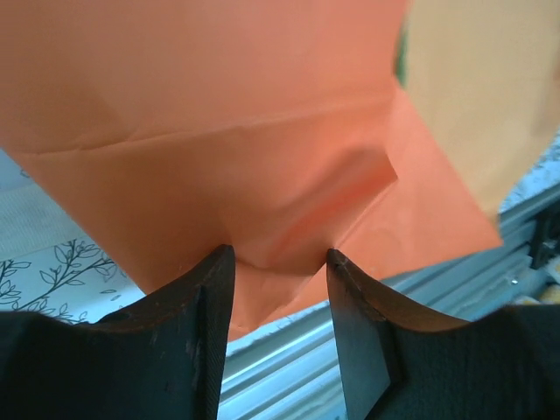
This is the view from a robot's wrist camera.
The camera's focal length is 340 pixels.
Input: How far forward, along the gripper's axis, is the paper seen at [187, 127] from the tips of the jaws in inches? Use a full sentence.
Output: Measured along the approach axis, the fingertips are short of the paper seen at [187, 127] by 0.9 inches.
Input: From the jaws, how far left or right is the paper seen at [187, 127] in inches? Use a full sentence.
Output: Laterally, the paper seen at [187, 127] lies away from the gripper tips by 1.4 inches left.
